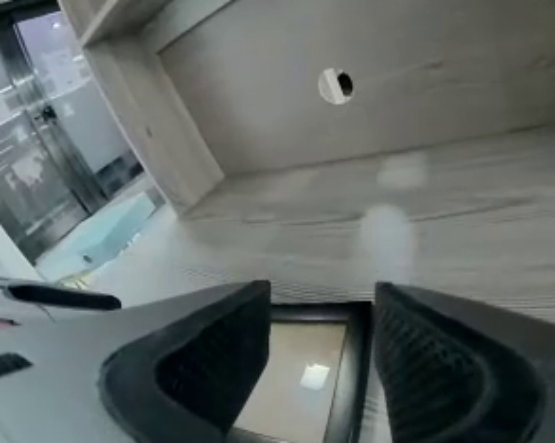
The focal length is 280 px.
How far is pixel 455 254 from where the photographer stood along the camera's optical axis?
20.3 cm

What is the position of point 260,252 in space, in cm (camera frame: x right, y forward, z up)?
(-1.9, 33.4, -3.6)

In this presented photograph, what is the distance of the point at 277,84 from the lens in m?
0.39

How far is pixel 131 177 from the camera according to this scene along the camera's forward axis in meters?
3.32

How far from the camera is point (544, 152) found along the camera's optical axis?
0.21 metres

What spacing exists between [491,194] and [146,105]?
521 mm

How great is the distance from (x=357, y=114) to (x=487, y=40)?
0.19m

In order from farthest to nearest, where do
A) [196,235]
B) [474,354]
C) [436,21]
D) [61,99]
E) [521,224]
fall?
1. [61,99]
2. [196,235]
3. [436,21]
4. [521,224]
5. [474,354]

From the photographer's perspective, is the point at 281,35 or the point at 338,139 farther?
the point at 338,139

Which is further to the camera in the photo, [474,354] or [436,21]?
[436,21]

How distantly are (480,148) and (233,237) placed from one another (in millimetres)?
328

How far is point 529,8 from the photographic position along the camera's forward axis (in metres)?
0.16

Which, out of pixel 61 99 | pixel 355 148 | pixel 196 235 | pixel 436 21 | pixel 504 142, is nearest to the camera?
pixel 436 21

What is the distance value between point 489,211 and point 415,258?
3.15 inches

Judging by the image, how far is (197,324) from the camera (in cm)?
8.2

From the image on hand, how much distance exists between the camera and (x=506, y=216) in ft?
0.64

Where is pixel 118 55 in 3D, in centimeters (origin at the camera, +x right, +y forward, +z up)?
(-27.9, 40.3, 25.9)

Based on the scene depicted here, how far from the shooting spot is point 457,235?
0.21 meters

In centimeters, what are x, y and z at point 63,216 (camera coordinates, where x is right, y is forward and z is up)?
(-223.5, 275.9, -5.9)

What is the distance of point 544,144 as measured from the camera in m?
0.22

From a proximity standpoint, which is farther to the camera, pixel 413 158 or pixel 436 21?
pixel 413 158

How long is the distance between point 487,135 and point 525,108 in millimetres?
57

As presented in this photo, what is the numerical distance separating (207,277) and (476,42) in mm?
406
